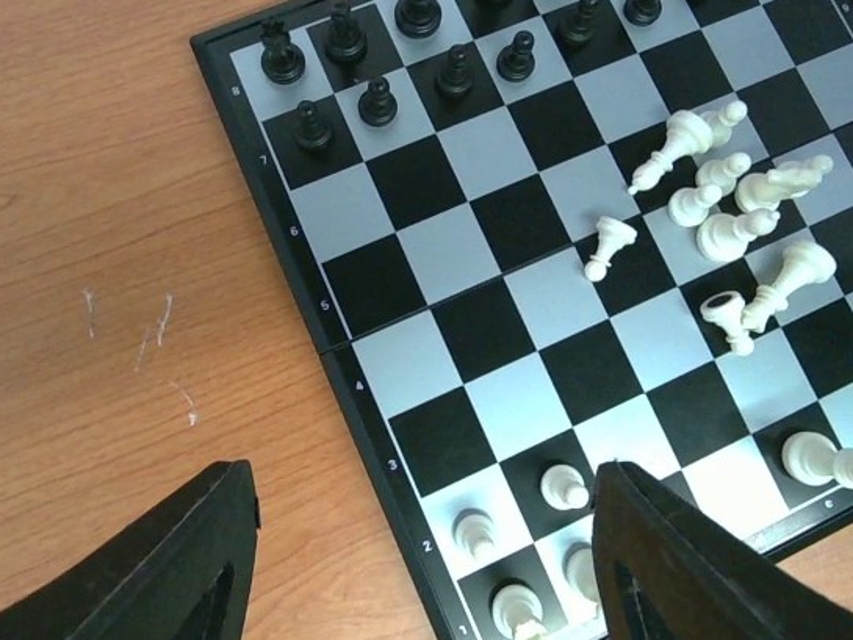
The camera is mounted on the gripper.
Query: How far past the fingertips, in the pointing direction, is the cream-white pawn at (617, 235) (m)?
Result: approx. 0.146 m
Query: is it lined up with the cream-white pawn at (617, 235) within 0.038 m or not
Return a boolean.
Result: false
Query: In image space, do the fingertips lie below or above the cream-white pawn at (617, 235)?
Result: below
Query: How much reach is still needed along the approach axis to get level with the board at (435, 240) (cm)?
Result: approx. 15.3 cm
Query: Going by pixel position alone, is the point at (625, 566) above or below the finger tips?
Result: below
